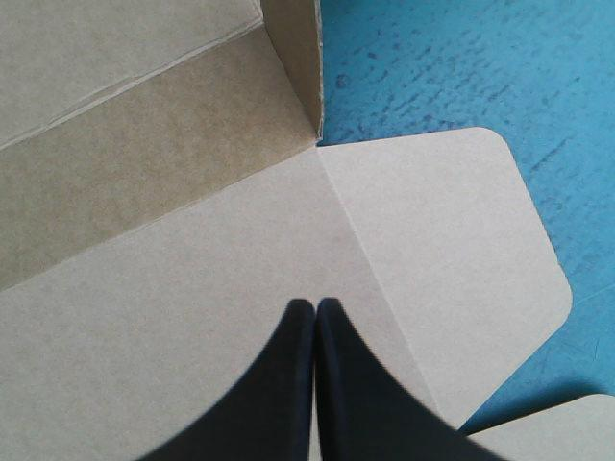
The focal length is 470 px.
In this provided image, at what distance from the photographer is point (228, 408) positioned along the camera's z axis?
2.87 inches

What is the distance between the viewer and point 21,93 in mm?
309

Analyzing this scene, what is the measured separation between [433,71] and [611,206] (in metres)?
0.13

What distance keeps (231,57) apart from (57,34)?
0.12 m

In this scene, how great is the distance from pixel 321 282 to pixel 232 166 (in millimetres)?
90

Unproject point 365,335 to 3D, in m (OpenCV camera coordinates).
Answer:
(0.035, 0.076, 0.284)

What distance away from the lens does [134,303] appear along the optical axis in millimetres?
292

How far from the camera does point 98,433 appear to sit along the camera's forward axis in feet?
0.94

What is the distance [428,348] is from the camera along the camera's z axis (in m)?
0.28

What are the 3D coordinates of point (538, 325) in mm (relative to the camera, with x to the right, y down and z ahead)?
(135, 68, 279)

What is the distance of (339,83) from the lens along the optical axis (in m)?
0.29

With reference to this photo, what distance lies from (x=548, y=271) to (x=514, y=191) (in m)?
0.05

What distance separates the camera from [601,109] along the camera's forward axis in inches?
11.08

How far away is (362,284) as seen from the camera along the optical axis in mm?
287

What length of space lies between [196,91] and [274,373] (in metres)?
0.24

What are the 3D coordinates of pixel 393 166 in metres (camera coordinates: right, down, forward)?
(0.053, -0.025, 0.288)

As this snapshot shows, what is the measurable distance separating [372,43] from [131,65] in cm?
15.3

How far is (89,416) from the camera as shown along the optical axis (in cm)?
28.8
